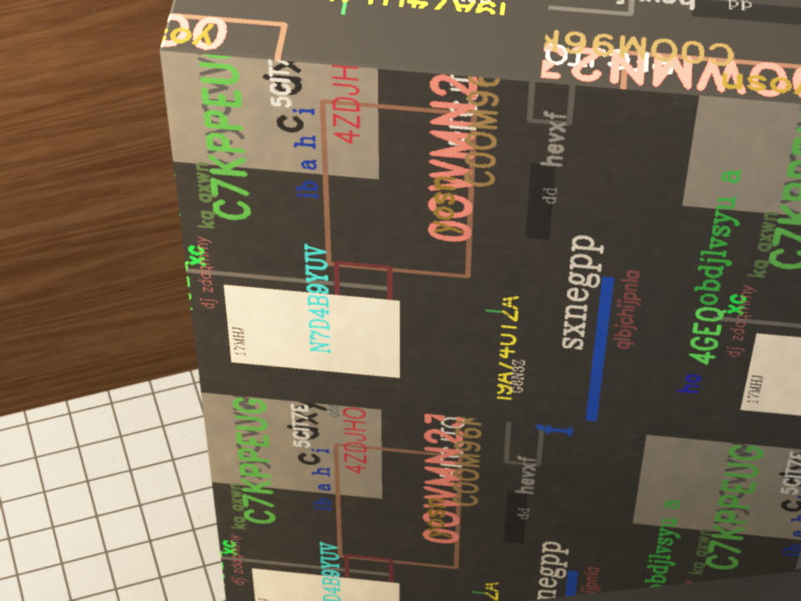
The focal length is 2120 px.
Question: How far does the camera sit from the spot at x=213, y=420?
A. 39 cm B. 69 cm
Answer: B

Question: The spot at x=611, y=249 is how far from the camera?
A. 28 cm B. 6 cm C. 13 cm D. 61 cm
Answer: D

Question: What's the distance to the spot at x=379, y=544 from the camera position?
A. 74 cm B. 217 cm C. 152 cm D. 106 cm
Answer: A

